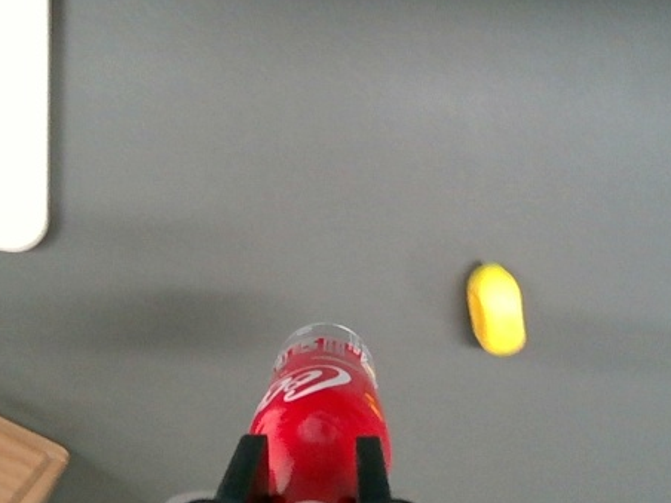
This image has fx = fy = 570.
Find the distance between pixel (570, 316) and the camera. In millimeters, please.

559

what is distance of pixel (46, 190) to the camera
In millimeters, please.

512

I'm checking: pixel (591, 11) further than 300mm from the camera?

Yep

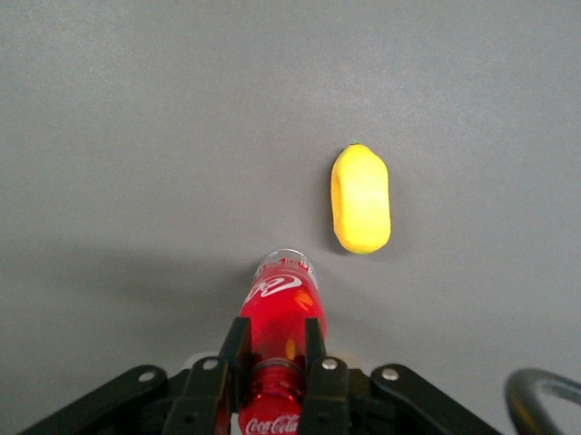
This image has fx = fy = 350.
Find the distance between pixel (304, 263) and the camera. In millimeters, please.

270

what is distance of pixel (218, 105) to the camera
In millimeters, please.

291

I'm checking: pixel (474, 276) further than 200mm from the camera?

Yep

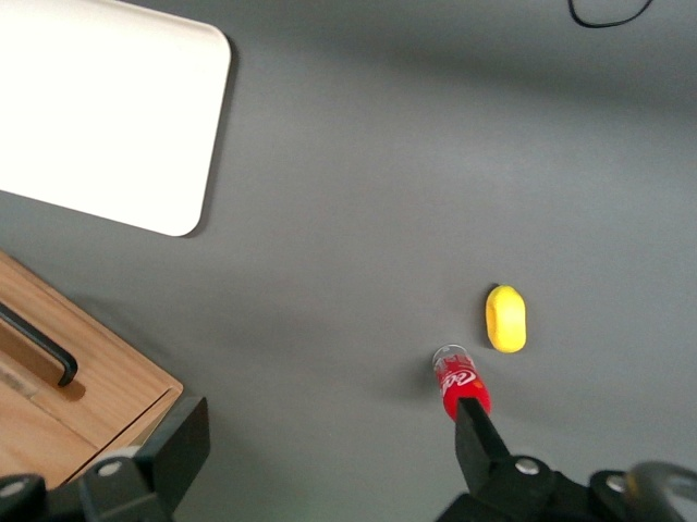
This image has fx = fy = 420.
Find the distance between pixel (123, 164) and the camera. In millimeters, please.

548

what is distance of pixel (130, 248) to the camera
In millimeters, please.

568

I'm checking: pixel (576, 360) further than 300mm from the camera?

Yep

